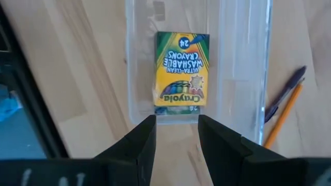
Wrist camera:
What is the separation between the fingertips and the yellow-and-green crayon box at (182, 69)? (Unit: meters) Around 0.128 meters.
